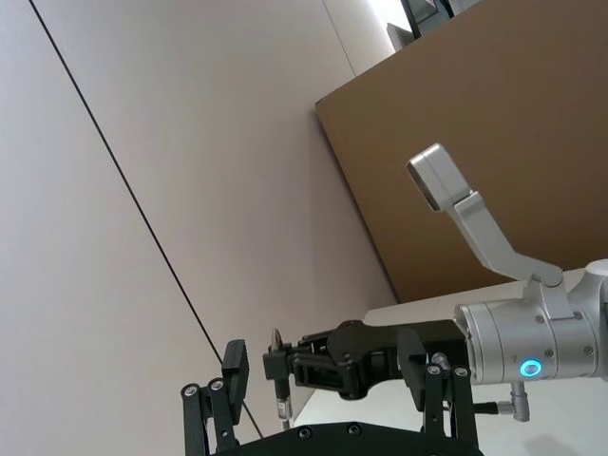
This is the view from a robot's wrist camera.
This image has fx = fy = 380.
What depth would a depth sensor at the camera report for pixel (564, 399)?
Answer: Approx. 46.3 cm.
Need to know the nearer one: pixel (258, 41) or pixel (349, 331).
Answer: Pixel (349, 331).
Camera distance of pixel (528, 228)?
Answer: Approx. 80.4 cm.
I want the one farther from the camera, pixel (475, 297) or pixel (46, 220).
Answer: Pixel (475, 297).
